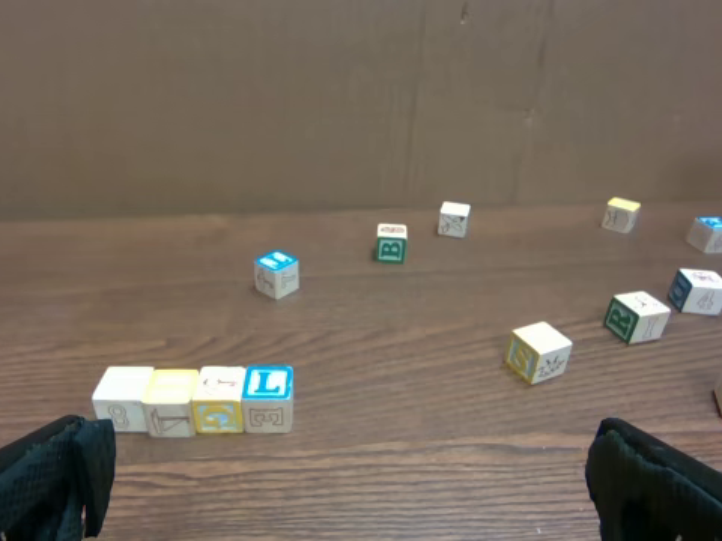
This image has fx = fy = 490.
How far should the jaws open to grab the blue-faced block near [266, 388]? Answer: 3.0 cm
